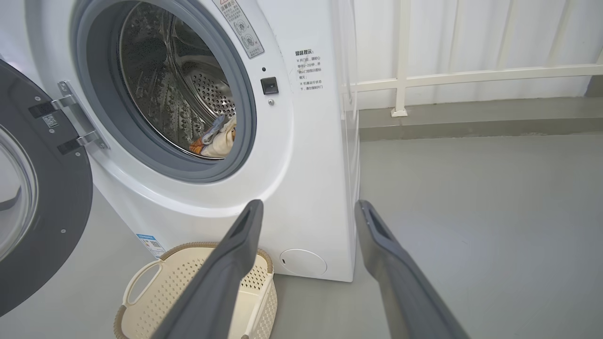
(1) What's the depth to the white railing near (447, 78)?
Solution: 1.01 m.
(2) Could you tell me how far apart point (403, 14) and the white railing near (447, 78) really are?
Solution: 0.35 m.
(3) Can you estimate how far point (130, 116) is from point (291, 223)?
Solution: 0.38 m.
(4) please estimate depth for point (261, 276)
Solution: 0.50 m.
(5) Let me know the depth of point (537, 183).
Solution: 0.67 m.
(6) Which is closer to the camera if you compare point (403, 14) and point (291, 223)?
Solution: Point (291, 223).
